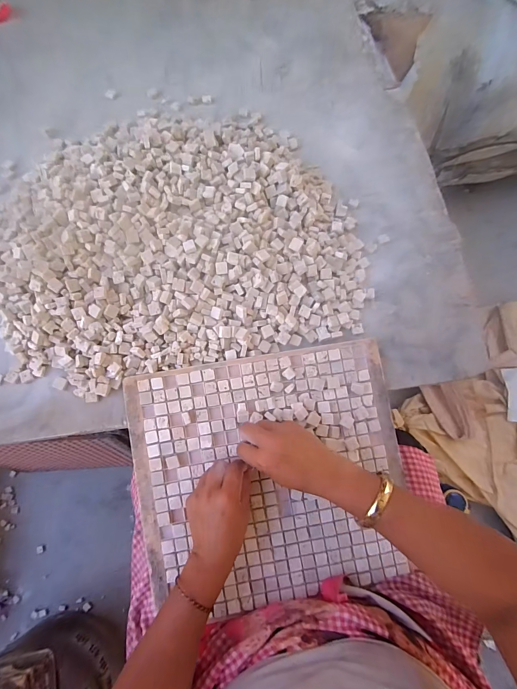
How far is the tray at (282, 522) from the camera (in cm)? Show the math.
Endpoints: (138, 509), (402, 465)
Actual size ≈ 35.0 cm
Size in pixels = √((402 - 138)² + (509 - 465)²) = 268 px
Focal length ≈ 330 px
Distance from the camera = focal length · actual size / size in pixels = 330 · 35.0 / 268 = 43.1 cm
